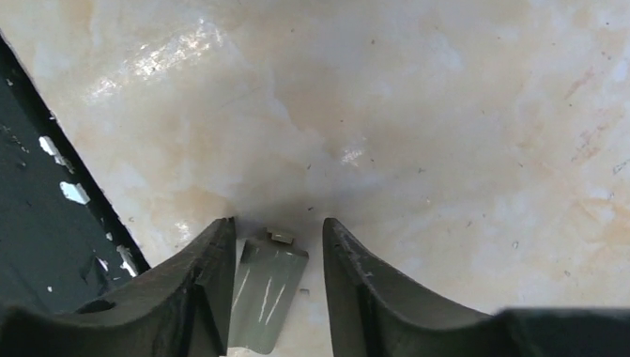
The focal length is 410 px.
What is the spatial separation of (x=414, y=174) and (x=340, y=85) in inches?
1.68

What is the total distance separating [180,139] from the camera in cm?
13.6

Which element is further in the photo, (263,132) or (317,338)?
(317,338)

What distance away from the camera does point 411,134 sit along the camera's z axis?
5.69 inches

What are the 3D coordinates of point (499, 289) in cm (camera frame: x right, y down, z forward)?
(7.6, 4.6, 17.4)

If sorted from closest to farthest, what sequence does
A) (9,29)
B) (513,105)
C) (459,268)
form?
(9,29) → (513,105) → (459,268)

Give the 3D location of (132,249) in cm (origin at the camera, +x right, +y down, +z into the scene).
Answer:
(-6.9, 2.7, 14.9)

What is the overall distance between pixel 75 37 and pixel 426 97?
0.12m

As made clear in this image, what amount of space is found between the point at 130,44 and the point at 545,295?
0.19 m

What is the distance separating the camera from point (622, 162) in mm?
158

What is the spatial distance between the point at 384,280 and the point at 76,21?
0.384 ft

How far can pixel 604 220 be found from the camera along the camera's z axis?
0.17 m

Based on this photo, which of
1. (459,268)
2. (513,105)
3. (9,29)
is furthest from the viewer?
(459,268)

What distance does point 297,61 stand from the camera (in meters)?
0.13

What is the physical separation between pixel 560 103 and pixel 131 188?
154 mm

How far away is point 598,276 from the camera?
0.18m

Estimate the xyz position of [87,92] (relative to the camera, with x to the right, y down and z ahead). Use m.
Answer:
(-0.074, -0.028, 0.127)

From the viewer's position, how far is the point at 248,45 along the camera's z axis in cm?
12.7

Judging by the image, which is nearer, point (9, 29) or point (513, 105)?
point (9, 29)

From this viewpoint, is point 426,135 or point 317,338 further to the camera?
point 317,338

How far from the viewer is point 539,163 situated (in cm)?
15.4

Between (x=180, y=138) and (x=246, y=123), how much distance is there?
23 mm

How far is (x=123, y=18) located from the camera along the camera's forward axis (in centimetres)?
12.0
